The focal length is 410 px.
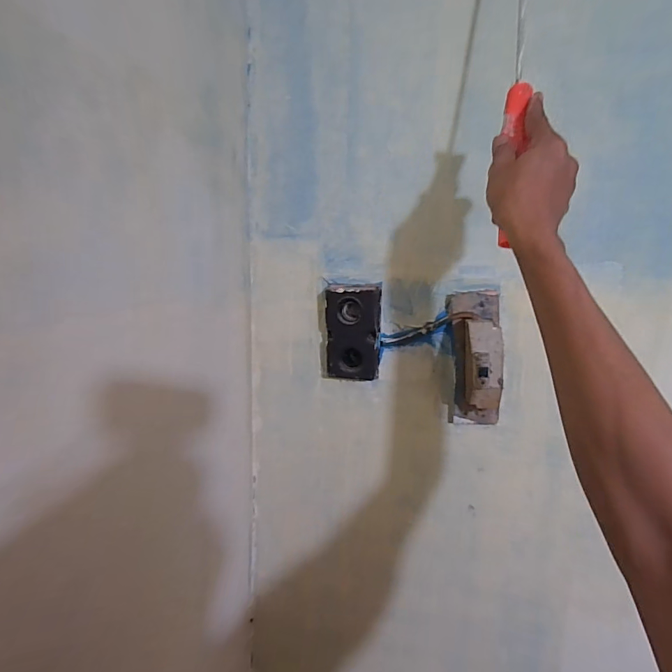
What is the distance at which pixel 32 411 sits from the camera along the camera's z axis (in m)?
0.31

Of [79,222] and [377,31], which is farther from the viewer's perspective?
[377,31]

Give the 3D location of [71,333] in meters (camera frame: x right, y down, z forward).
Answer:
(-0.216, -0.003, 0.343)

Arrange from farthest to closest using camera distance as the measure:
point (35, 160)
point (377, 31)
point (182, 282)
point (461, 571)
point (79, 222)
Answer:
point (461, 571), point (377, 31), point (182, 282), point (79, 222), point (35, 160)

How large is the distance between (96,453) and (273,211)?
15.90 inches

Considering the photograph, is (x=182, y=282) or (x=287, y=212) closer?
(x=182, y=282)

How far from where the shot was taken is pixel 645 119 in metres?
0.50

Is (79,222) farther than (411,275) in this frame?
No

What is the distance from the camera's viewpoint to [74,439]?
0.35 meters

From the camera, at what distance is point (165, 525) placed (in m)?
0.47

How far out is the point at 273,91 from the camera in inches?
23.41

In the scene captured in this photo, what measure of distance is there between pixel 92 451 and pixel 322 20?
60.0 cm

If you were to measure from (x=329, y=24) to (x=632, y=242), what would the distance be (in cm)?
50.4

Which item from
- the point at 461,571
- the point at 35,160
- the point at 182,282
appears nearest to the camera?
the point at 35,160

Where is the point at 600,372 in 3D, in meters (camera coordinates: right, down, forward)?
(0.186, 0.026, 0.281)

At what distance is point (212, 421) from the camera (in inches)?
21.77

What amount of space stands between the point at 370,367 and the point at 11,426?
40.9 centimetres

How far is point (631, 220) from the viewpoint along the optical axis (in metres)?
0.52

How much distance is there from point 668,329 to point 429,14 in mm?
527

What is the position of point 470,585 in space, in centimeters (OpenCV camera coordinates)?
(21.3, 39.2, 63.9)

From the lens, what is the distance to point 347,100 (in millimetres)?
569

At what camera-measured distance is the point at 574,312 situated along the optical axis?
11.80 inches

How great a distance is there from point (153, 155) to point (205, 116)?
0.12m
